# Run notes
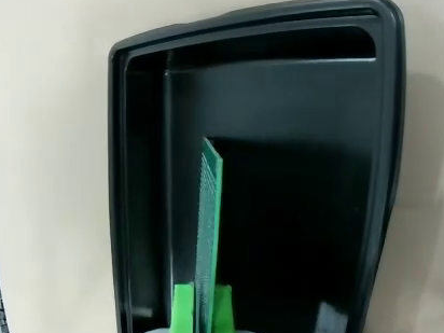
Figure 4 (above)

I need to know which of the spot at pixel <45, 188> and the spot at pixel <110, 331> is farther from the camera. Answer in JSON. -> {"value": "spot at pixel <45, 188>"}
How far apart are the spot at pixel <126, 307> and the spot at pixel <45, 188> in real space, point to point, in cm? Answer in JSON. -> {"value_cm": 17.3}
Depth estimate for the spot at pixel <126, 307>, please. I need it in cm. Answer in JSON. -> {"value_cm": 20.0}
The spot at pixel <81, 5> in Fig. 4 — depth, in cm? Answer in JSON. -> {"value_cm": 25.9}
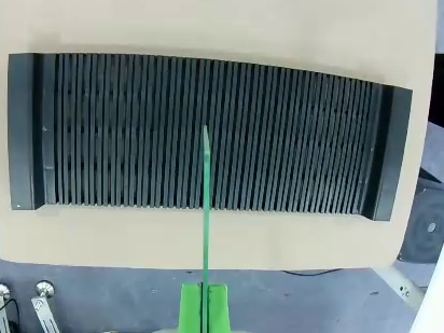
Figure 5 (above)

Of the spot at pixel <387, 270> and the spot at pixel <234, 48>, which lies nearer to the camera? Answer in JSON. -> {"value": "spot at pixel <234, 48>"}
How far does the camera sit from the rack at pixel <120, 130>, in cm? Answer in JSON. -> {"value_cm": 42.6}
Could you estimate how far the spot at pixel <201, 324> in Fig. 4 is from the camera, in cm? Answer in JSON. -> {"value_cm": 13.7}
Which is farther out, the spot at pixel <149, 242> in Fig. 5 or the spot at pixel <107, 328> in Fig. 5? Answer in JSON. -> {"value": "spot at pixel <107, 328> in Fig. 5"}
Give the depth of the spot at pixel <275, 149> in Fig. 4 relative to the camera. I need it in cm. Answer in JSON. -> {"value_cm": 16.1}
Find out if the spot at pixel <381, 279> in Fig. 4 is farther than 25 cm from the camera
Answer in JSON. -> {"value": false}
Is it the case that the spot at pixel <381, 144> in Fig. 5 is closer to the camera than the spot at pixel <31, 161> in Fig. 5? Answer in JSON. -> {"value": false}
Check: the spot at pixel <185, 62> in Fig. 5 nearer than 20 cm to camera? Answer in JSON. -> {"value": false}
